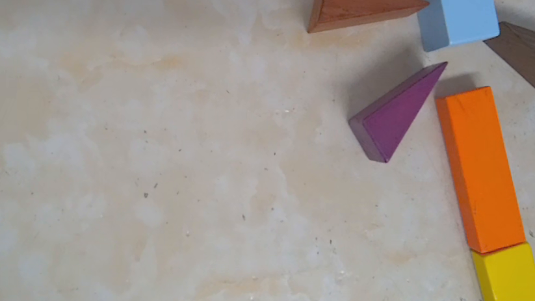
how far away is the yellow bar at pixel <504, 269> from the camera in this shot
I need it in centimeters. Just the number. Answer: 25.4
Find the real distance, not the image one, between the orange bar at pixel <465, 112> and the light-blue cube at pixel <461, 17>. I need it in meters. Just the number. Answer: 0.052
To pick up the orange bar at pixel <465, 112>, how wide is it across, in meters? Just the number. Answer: 0.032
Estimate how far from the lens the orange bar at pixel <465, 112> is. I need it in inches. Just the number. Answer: 10.1
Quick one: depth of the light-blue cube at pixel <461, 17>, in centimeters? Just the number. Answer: 24.1
